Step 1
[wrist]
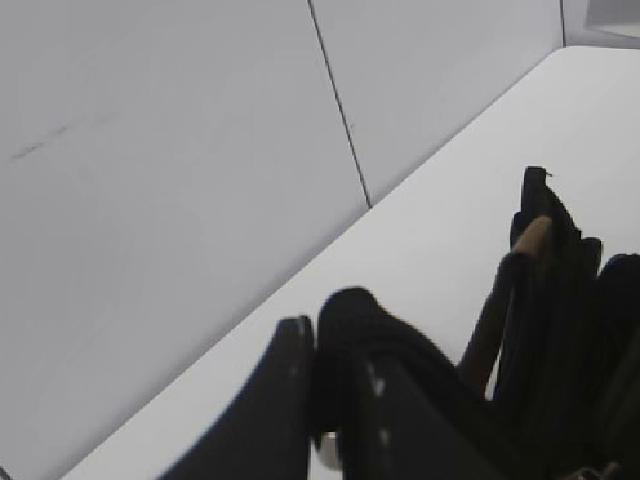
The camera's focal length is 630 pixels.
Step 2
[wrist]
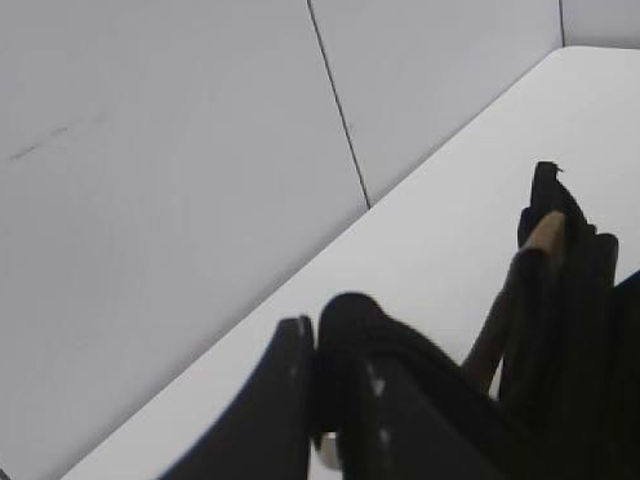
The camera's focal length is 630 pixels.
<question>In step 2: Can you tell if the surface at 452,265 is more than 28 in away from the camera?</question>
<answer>No.</answer>
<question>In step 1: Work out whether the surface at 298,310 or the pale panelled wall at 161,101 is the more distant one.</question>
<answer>surface at 298,310</answer>
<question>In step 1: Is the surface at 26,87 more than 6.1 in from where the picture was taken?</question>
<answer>Yes.</answer>
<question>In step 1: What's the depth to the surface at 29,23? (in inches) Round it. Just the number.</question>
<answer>15</answer>
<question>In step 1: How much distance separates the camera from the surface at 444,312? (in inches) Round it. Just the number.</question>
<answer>19</answer>
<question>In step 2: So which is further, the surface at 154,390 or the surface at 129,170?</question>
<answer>surface at 154,390</answer>
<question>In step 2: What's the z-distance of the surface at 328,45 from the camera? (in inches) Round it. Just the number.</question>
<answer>21</answer>
